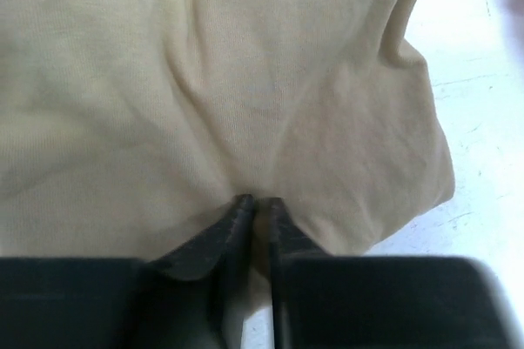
the tan cloth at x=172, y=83 horizontal side vs hand - left
fingertip approach offset of the tan cloth - 22 mm
